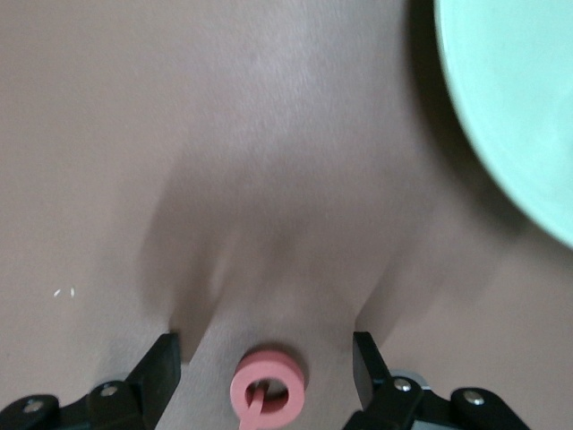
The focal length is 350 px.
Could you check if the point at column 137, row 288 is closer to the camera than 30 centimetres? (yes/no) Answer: Yes.
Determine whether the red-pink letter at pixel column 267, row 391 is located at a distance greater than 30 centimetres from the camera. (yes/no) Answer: No.
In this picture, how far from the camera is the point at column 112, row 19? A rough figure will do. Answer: 13 centimetres.
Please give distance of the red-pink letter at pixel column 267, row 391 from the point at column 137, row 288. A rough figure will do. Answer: 7 centimetres.
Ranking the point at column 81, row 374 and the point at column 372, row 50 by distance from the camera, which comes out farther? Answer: The point at column 81, row 374.
